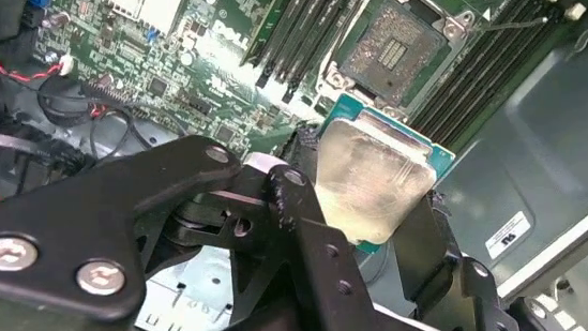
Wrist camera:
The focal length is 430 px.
Operator: What would you say the width of the chip at [398, 45] is?
Robot: 4.7 centimeters.
Operator: From the camera, how far is the chip at [398, 45]?
Robot: 29.0 centimeters.
